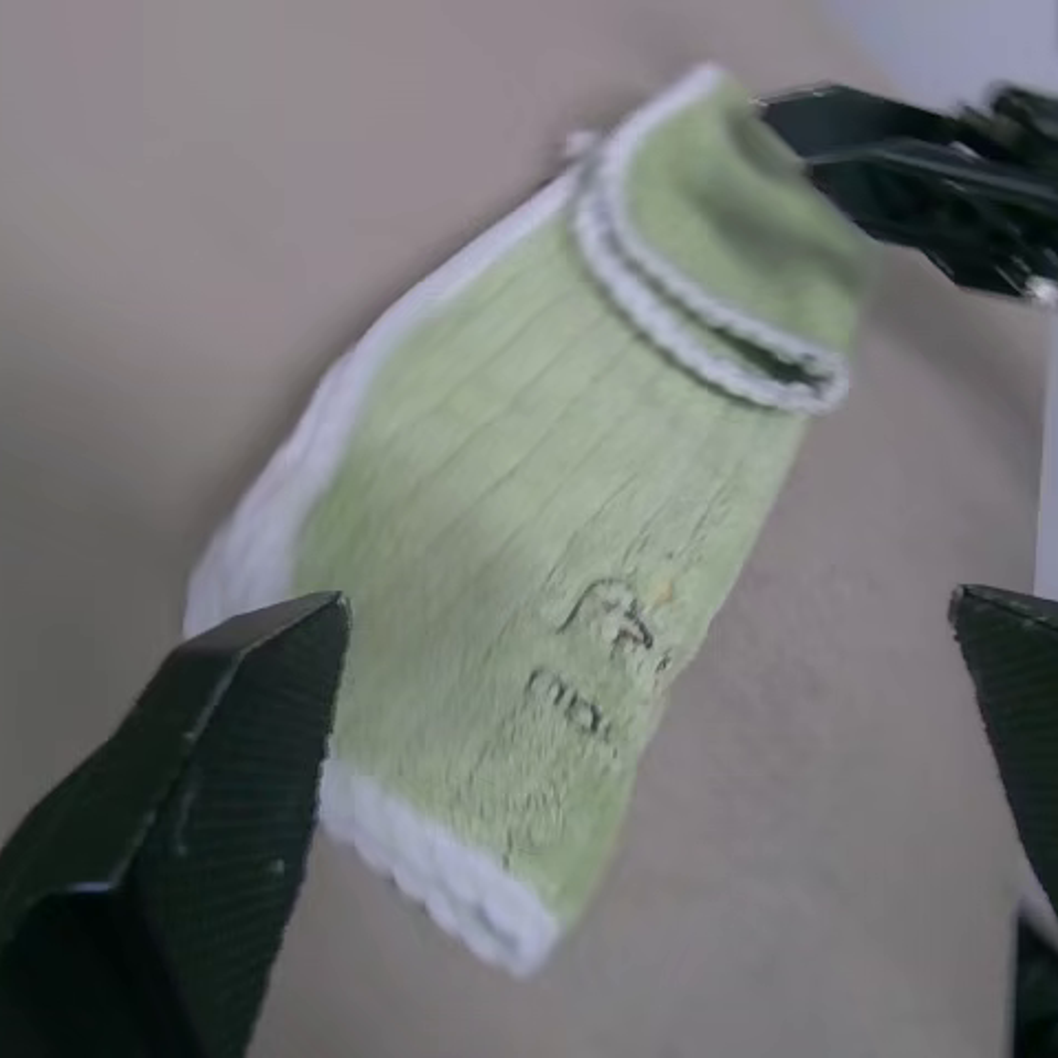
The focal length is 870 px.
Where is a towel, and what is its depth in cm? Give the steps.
Position in the image: (534, 472)
Edges: (357, 345), (723, 598)
Size in the image = √((723 − 357)² + (598 − 345)²) = 445 px
True size ≈ 12.3 cm
Depth = focal length × true size / size in the image = 870 × 12.3 / 445 = 24.0 cm
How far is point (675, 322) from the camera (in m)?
0.282
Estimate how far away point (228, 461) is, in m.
0.182
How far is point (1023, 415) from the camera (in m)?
0.448
